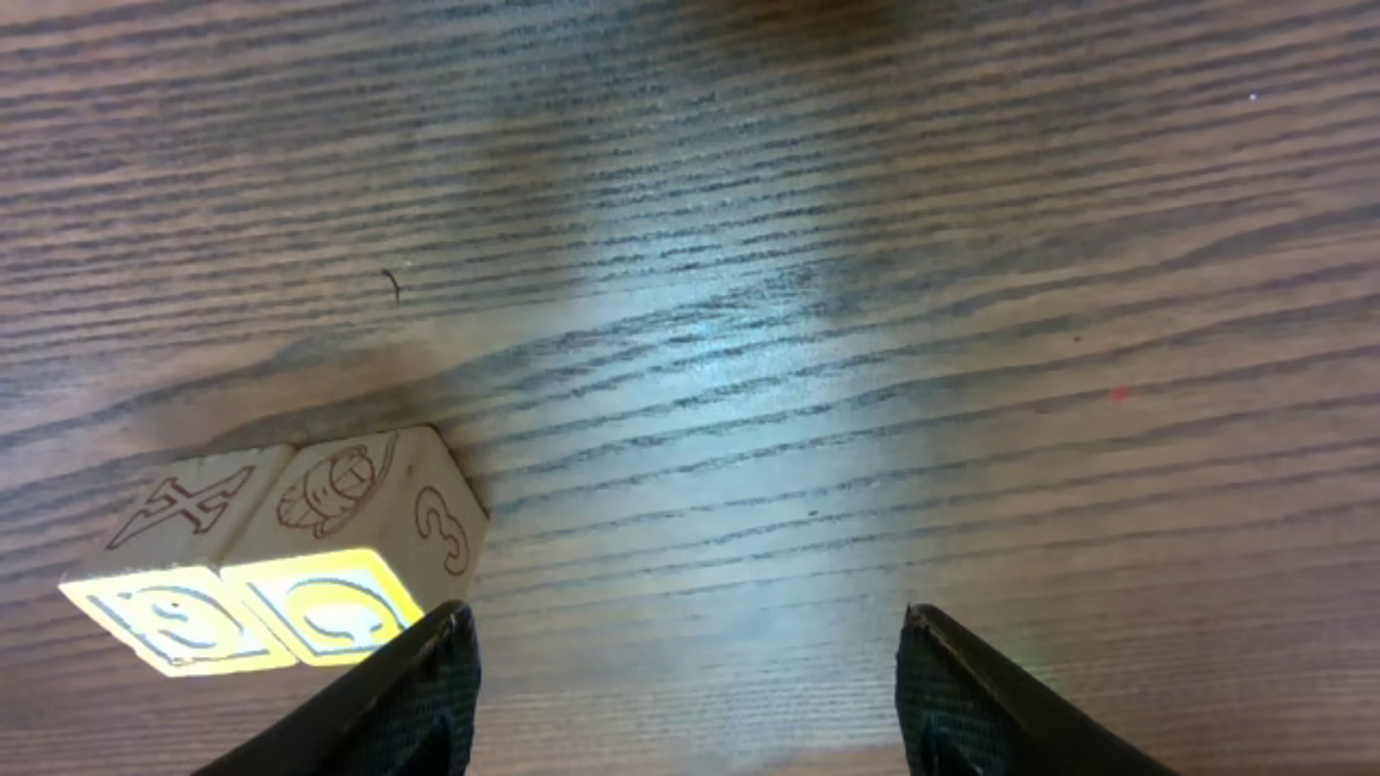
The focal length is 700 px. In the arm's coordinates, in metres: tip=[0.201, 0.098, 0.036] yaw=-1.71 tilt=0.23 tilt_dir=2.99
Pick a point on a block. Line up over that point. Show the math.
Block: pixel (352, 557)
Going straight down, the gripper lands at: (685, 420)
Offset right in the image ≈ -0.053 m
Offset up in the image ≈ -0.004 m
Image right, in the arm's axes = (cos(yaw), sin(yaw)) = (cos(-1.71), sin(-1.71)) = (-0.139, -0.990)
Image up, in the arm's axes = (-sin(yaw), cos(yaw)) = (0.990, -0.139)
Move = offset right × image right + offset up × image up = -0.053 × (-0.139, -0.990) + (-0.004) × (0.990, -0.139) = (0.003, 0.053) m
Target = tip + move = (0.201, 0.098) + (0.003, 0.053) = (0.204, 0.151) m
Distance to move = √(0.003² + 0.053²) = 0.053 m
Lined up to begin with (within 0.02 m)? 0.053 ≥ 0.02, so no
